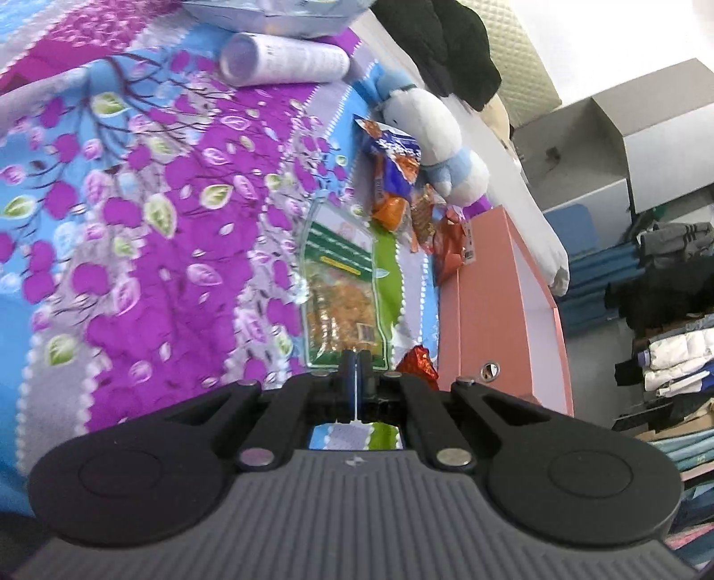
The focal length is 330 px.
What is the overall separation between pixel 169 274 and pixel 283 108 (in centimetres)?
23.7

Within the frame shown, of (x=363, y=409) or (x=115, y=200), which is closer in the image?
(x=363, y=409)

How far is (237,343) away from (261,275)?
55 millimetres

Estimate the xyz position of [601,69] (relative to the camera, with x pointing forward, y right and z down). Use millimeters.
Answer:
(1411, 1611, -1390)

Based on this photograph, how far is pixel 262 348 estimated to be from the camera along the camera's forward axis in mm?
215

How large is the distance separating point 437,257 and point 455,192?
130 mm

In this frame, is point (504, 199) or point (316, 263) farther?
point (504, 199)

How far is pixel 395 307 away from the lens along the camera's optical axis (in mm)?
357

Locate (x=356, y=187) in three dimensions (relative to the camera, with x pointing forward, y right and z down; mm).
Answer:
(395, 0, -113)

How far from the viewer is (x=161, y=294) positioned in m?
0.177

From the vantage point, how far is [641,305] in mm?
1280

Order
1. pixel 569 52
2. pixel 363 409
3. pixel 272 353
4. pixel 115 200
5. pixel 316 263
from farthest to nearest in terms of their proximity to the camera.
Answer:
pixel 569 52 > pixel 316 263 > pixel 272 353 > pixel 115 200 > pixel 363 409

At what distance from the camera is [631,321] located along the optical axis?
1.388 m

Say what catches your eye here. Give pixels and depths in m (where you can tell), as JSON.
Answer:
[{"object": "clothes rack", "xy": [661, 321]}, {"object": "floral bedspread", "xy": [133, 250], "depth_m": 0.168}, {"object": "clear green-labelled snack bag", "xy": [341, 290]}]

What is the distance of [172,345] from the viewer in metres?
0.173

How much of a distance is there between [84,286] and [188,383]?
0.273 ft

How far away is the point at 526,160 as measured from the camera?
6.913 ft

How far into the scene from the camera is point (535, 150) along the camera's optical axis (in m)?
2.024
